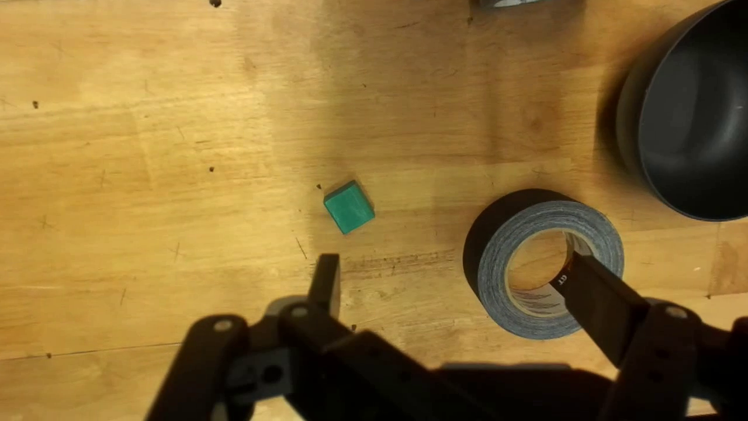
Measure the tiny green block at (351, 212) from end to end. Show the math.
Physical size ≈ 3.7 cm
Endpoints: (338, 189), (360, 226)
Apparent size = √((360 − 338)² + (226 − 189)²) = 43 px
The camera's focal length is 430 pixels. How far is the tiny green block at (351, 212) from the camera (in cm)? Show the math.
Depth = focal length × physical size ÷ apparent size = 430 × 3.7 ÷ 43 = 37.0 cm
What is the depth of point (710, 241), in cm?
42.3
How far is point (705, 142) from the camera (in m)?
0.388
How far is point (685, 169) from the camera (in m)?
0.390
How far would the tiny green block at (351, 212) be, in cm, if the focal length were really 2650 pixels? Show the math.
Depth = focal length × physical size ÷ apparent size = 2650 × 3.7 ÷ 43 = 228.0 cm
